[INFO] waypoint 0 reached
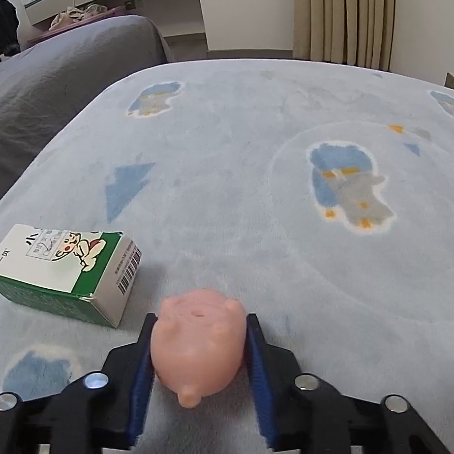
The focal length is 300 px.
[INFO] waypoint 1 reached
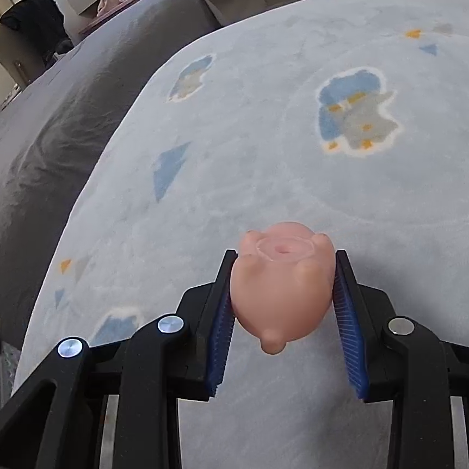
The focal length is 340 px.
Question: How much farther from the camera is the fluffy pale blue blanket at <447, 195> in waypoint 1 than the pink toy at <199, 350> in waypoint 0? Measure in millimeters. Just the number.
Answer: 58

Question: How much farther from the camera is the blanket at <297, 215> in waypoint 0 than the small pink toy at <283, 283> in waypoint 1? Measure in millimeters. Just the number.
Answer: 71

